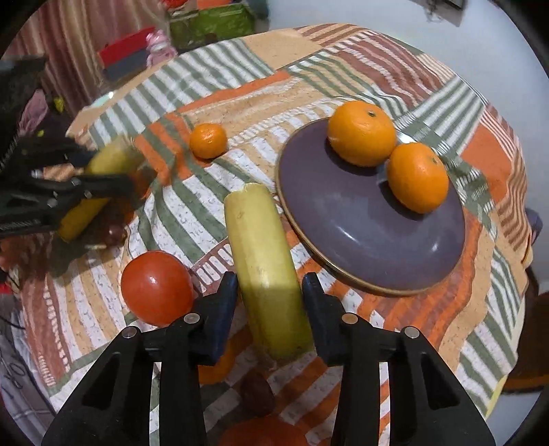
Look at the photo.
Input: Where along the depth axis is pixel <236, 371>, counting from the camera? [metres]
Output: Roughly 0.107 metres.
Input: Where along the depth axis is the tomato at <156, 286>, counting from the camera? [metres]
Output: Roughly 0.096 metres.
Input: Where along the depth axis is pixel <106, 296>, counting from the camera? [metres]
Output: Roughly 0.116 metres.
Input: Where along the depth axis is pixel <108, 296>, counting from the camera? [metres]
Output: Roughly 0.116 metres.
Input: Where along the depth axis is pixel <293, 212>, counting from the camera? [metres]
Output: Roughly 0.149 metres.
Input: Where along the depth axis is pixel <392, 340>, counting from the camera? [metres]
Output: Roughly 0.063 metres.
